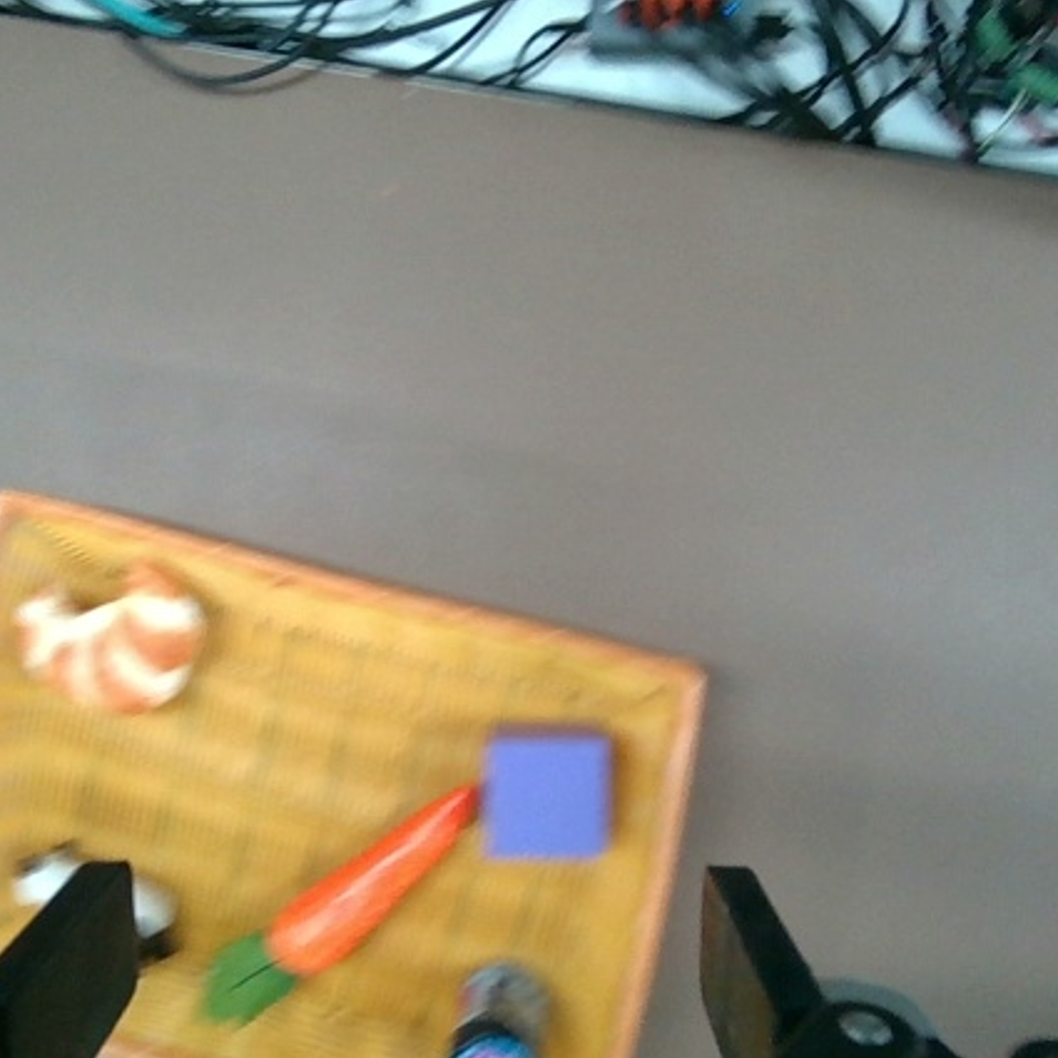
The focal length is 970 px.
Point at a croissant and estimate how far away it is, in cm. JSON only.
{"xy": [118, 658], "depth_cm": 52.5}
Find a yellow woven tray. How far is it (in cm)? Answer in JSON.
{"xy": [347, 698], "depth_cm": 56.4}
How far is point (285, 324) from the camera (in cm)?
57.1
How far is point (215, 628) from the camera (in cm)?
56.9
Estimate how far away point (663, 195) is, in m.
0.56
